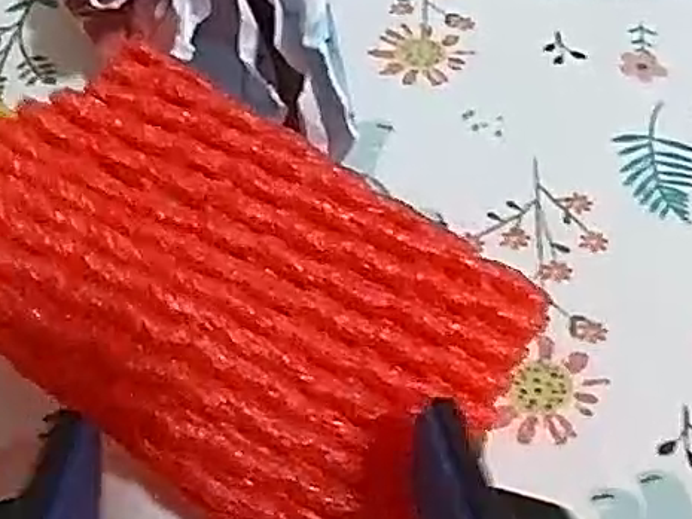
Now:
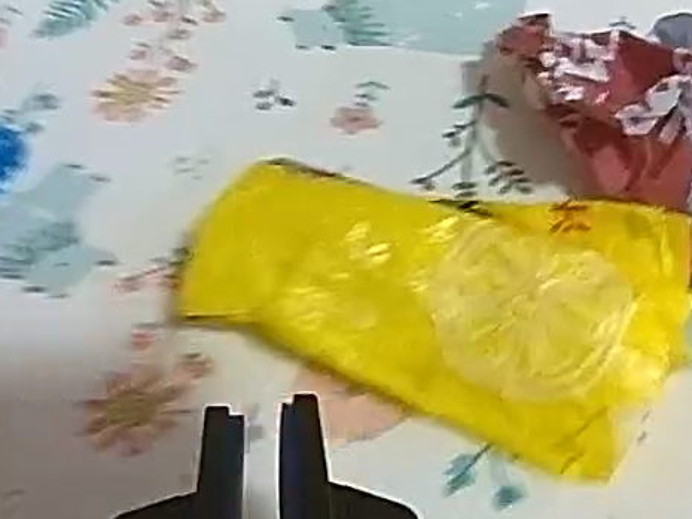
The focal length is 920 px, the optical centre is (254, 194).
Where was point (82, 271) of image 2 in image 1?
out of view
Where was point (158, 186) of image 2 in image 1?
out of view
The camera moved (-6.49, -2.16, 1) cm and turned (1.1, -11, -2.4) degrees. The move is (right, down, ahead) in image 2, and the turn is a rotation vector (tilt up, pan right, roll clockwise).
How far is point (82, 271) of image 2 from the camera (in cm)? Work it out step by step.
Same point in image 1: out of view, so can't triangulate
Depth ≈ 20.4 cm
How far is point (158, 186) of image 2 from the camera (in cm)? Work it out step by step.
Same point in image 1: out of view, so can't triangulate
Depth ≈ 21.7 cm
